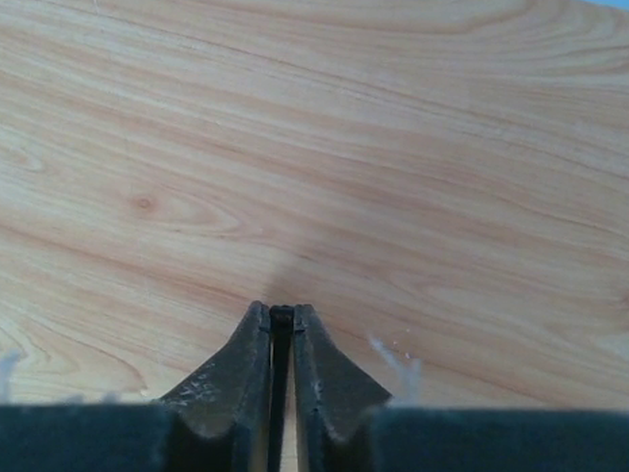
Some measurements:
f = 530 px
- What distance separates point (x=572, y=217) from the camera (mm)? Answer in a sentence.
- Along the camera's viewing axis, point (x=572, y=217) is 156 mm out.
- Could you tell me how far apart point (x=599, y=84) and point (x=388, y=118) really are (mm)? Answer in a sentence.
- The real-world distance between point (x=599, y=84) and point (x=388, y=118) is approximately 63 mm.
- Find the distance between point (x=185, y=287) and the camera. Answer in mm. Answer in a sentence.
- From where the picture was taken, point (x=185, y=287) is about 154 mm away.
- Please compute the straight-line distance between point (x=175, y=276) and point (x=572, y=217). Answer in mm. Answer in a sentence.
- Going straight from point (x=175, y=276) to point (x=572, y=217) covers 118 mm.
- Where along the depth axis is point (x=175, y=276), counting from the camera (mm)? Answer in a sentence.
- Judging by eye, point (x=175, y=276) is 155 mm from the camera.
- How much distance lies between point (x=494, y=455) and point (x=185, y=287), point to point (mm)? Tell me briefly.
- Straight-line distance, point (x=494, y=455) to point (x=185, y=287): 132 mm.
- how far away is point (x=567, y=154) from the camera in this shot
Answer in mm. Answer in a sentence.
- The camera sees point (x=567, y=154) at a depth of 158 mm.
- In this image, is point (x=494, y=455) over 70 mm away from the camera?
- nope
